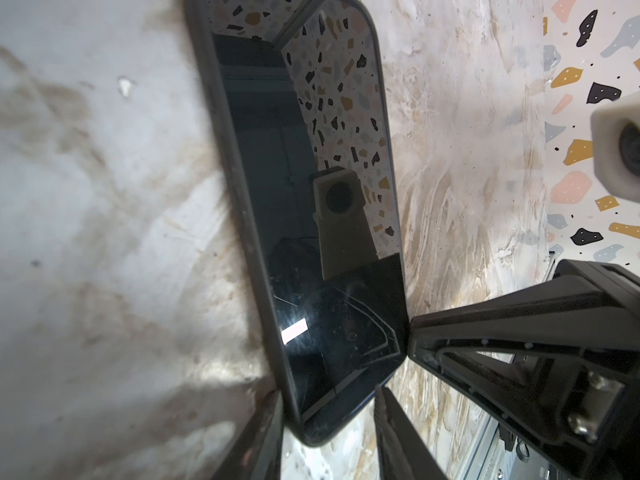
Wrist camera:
Operator: Under 5 cm from the camera, point (x=357, y=89)? Return a boolean.
Robot: false
Operator: Tell me if point (x=136, y=26) is farther away than point (x=377, y=64). Return a boolean.
Robot: false
Operator: Say the depth of point (x=179, y=413). Answer in cm. Roughly is fine. Leave out the unit.
Robot: 7
Operator: How much distance separates the camera from point (x=183, y=353)? Answer in cm. Roughly is fine. Leave out the unit.
Robot: 8
Operator: Does the gap between the lens and point (x=117, y=15) exceed 11 cm? Return a boolean.
Robot: false
Operator: Find the depth of point (x=629, y=431). Answer in cm. Roughly is fine. Leave out the unit.
Robot: 9
Operator: Distance between point (x=357, y=89) and point (x=117, y=15) please
Answer in cm. Roughly is fine. Leave out the unit.
Robot: 8
